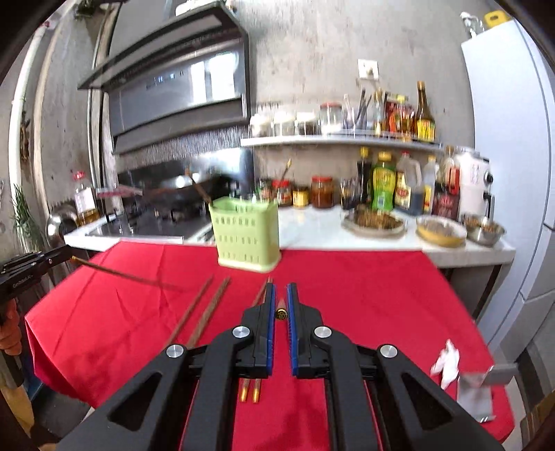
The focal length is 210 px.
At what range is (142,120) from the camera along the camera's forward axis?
2.695 ft

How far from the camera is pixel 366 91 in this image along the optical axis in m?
0.680

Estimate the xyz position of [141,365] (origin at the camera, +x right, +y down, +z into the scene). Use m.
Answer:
(-0.198, 0.183, 0.215)

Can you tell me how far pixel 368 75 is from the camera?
64.2 centimetres

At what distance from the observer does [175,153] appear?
0.931 m

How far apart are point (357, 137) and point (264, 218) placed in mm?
514

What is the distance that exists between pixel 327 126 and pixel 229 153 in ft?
1.481

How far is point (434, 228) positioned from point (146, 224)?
1.050m

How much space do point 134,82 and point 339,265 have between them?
130.8 centimetres

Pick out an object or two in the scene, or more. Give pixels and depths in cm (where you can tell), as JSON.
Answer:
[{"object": "kitchen counter", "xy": [323, 236], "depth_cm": 60.7}, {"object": "crumpled white tissue", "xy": [446, 363]}]

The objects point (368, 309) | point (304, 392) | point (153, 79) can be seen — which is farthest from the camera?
point (153, 79)

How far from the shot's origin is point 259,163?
0.892 metres

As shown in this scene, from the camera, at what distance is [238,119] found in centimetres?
78.2

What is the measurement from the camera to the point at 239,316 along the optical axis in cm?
32.4

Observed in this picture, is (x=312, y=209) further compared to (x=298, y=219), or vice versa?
(x=312, y=209)

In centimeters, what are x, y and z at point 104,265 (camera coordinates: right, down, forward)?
(-52.9, 8.3, 47.8)

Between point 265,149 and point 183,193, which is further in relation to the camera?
point 265,149

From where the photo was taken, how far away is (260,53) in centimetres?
67.6
